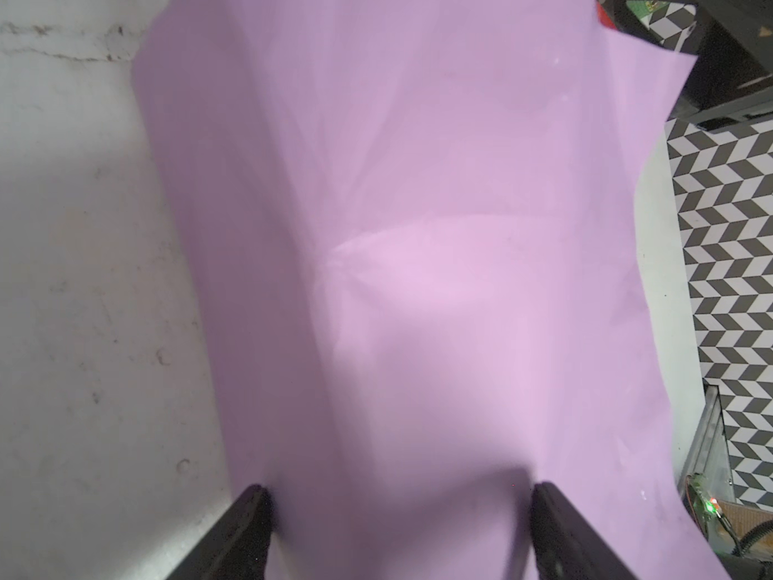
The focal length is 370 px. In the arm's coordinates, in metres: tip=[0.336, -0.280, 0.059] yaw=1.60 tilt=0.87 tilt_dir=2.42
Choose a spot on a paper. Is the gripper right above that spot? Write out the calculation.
Paper: at (404, 119)
Going straight down, the gripper lands at: (379, 492)
Gap right in the picture ≈ -0.021 m, ignoring height (the point only appears right of the landing spot because of the viewpoint)
Gap up in the picture ≈ 0.072 m
Picture right, in the arm's axes = (cos(yaw), sin(yaw)) = (cos(1.60), sin(1.60)) = (-0.029, 1.000)
Picture up, in the arm's axes = (-sin(yaw), cos(yaw)) = (-1.000, -0.029)
Move = gap right * picture right + gap up * picture up = -0.021 * (-0.029, 1.000) + 0.072 * (-1.000, -0.029) = (-0.071, -0.023) m
New position = tip + move = (0.336, -0.280) + (-0.071, -0.023) = (0.265, -0.303) m
Distance to move = sqrt((-0.071)^2 + (-0.023)^2) = 0.075 m
Lined up (within 0.02 m)? 0.075 >= 0.02, so no
